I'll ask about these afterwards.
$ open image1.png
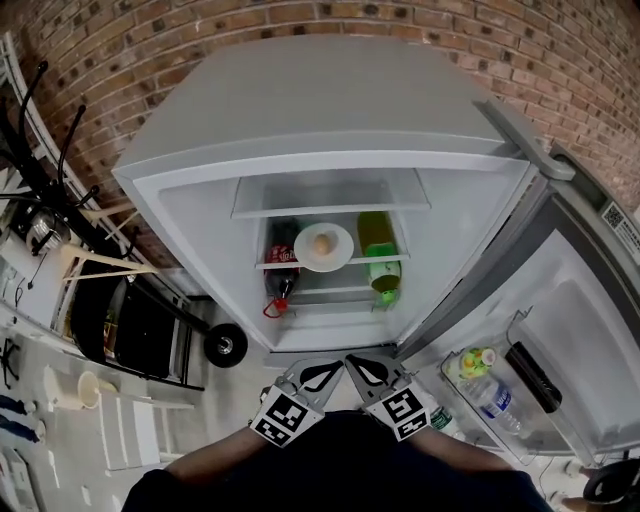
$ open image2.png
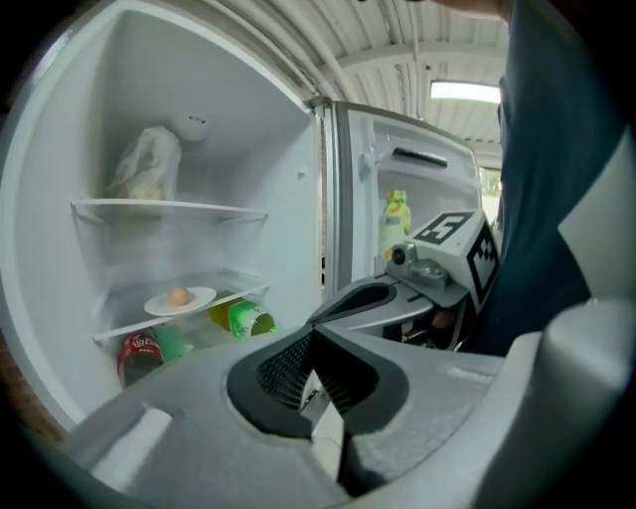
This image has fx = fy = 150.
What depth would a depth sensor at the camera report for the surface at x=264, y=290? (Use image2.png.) I'd say 44.1 centimeters.
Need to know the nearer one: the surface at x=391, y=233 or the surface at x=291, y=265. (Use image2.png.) The surface at x=391, y=233.
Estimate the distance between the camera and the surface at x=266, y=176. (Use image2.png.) That's 40.1 centimeters.
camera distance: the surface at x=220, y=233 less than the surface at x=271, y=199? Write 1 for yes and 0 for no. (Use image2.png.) 0
